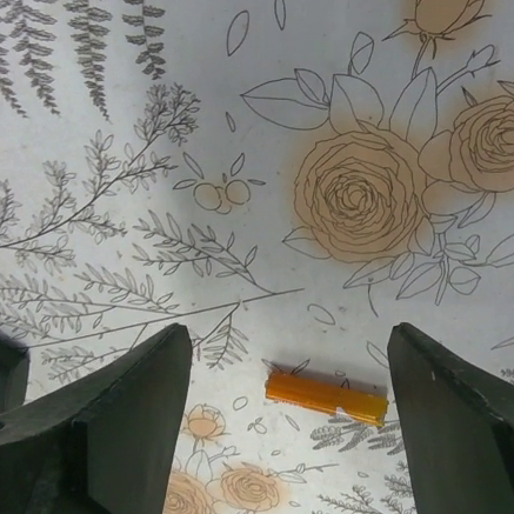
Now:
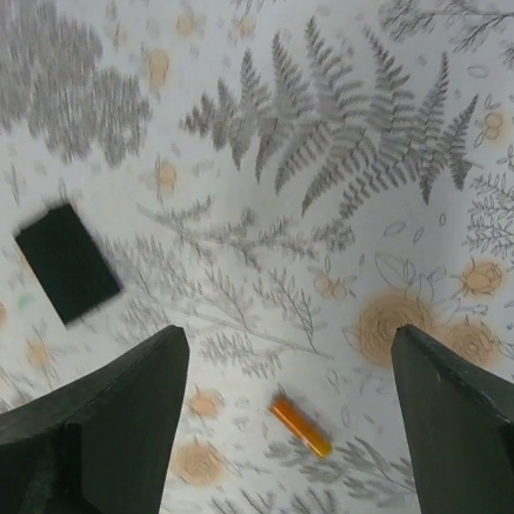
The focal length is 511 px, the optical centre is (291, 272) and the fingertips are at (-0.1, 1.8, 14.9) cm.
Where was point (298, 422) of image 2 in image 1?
[315, 396]
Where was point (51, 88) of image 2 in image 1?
out of view
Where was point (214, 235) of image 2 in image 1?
[44, 223]
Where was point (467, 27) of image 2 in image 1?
out of view
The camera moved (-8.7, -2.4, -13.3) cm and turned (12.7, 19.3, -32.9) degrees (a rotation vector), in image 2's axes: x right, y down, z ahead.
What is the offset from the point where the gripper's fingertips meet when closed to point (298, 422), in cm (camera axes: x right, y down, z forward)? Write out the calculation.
Match in image 1: (315, 396)
Lens distortion: small
Without the rotation = (315, 396) rotated by (-12.7, -19.3, 32.9) degrees = (22, 471)
Shift in x = 22 − 298 = -276 px
Pixels from centre = 22 − 291 = -269 px
Depth = (focal length × move right − pixels from centre × move ahead) ÷ shift = (511 × (-8.7) − (-269) × (-13.3)) ÷ (-276) = (-4445.7 − 3577.7) ÷ (-276) = -8023.4 ÷ (-276) = 29.1 cm
Right of the camera = (x − centre x) × depth ÷ focal length = (298 − 291) × 29.1 ÷ 511 = 0.4 cm
Down from the camera = (y − centre y) × depth ÷ focal length = (422 − 272) × 29.1 ÷ 511 = 8.5 cm
From the fingertips = (right, down, depth) − fingertips = (0.4, 8.5, 29.1) − (-0.1, 1.8, 14.9) = (0.5, 6.7, 14.2) cm
Between the fingers? no
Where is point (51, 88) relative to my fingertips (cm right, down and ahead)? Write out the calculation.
Match in image 1: out of view, so can't triangulate
Depth by eye ≈ 28.0 cm
Right of the camera ≈ -13.3 cm
Down from the camera ≈ -10.2 cm
From the fingertips = (right, down, depth) − fingertips = (-13.3, -10.2, 28.0) − (-0.1, 1.8, 14.9) = (-13.2, -12.0, 13.1) cm
Between the fingers? no
